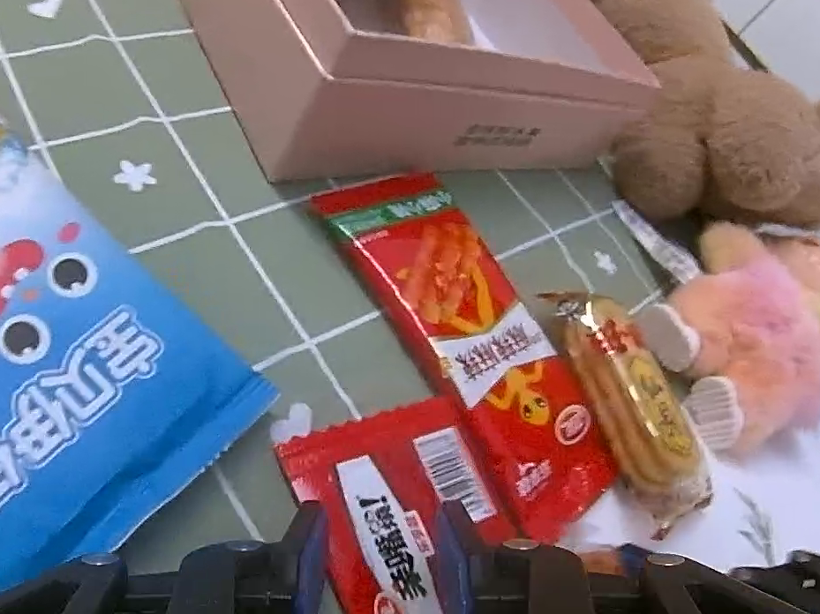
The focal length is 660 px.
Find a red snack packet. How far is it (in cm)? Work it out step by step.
Pixel: (427, 265)
Endpoints: (374, 183), (585, 510)
Apparent size = sqrt((585 - 374)^2 + (510 - 183)^2) = 389 px
True size: about 14.0 cm
Distance from the camera = focal length * true size / apparent size = 660 * 14.0 / 389 = 23.8 cm
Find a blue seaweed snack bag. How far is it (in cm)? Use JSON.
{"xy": [30, 385], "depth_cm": 14.0}
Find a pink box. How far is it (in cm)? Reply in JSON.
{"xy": [329, 98], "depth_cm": 19.9}
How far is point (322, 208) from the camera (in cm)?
22.2
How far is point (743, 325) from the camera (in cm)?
27.6
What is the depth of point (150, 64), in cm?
22.8
